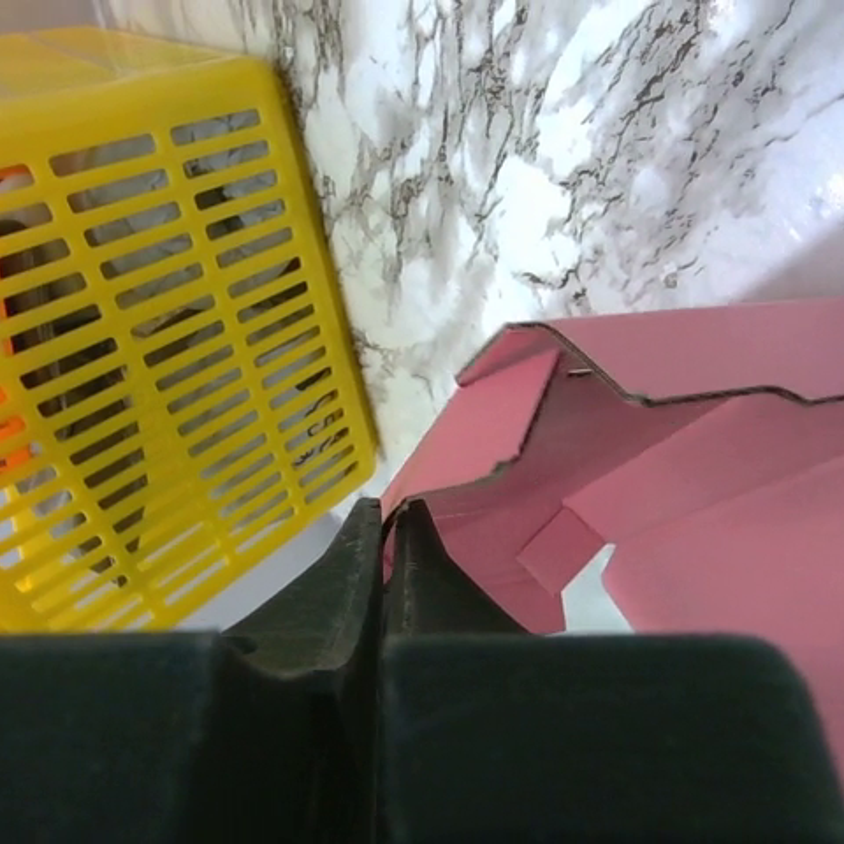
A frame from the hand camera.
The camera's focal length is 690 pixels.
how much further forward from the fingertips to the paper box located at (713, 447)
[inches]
Around 1.1 inches forward.

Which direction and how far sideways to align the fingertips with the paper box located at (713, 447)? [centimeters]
Looks like 8.0 centimeters to the right.

